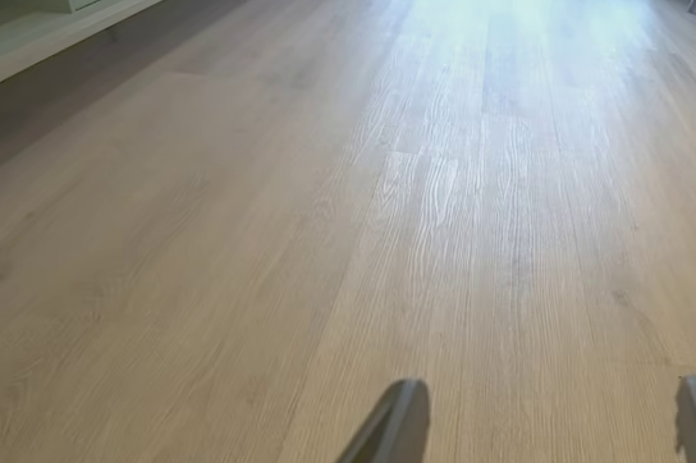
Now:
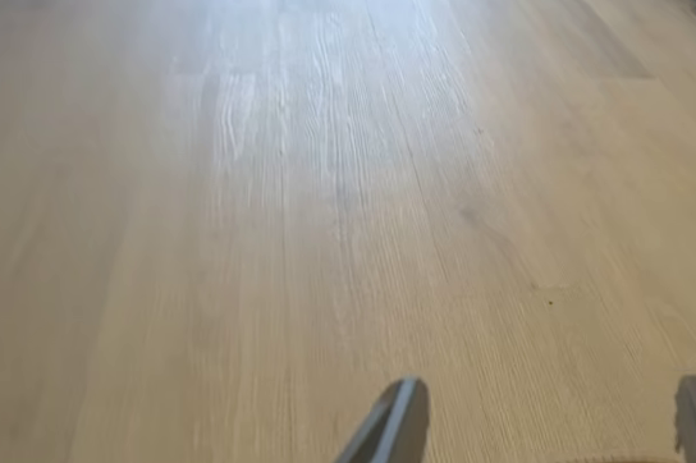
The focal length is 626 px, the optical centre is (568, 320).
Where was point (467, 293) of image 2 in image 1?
[609, 358]
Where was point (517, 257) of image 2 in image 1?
[655, 336]
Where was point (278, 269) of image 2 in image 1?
[460, 313]
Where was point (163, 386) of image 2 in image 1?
[364, 387]
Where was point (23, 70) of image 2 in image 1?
[287, 134]
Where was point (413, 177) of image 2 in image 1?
[576, 257]
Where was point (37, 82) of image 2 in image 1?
[296, 144]
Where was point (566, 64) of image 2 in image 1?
out of view
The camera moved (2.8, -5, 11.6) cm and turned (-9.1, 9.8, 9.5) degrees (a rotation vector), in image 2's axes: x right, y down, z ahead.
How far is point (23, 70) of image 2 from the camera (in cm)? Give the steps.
Same point in image 1: (287, 134)
Lens distortion: too large to triangulate
Depth: about 100.5 cm
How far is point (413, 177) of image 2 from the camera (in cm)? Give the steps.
Same point in image 1: (576, 257)
Lens distortion: small
Without the rotation = (576, 257) rotated by (9.1, -9.8, -9.5) degrees = (447, 161)
Parallax in x = 447 - 413 = 34 px
Pixels from centre = 447 - 568 = -121 px
Depth = (focal length * move right - pixels from centre * move ahead) / parallax = (626 * 2.8 - (-121) * 11.6) / 34 = (1752.8 - (-1403.6)) / 34 = 3156.4 / 34 = 92.8 cm
